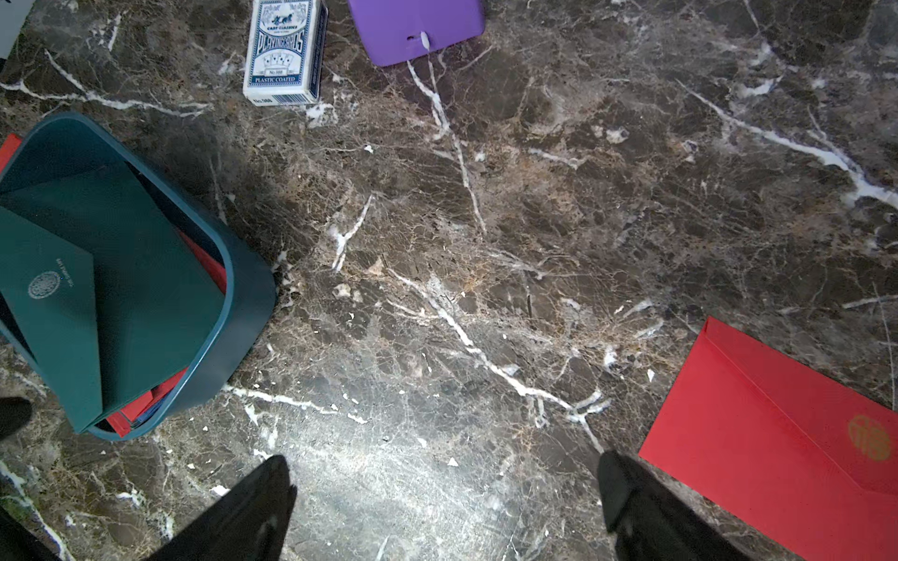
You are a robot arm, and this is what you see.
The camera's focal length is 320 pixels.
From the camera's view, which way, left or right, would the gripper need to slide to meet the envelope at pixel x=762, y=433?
right
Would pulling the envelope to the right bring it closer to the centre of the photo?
no
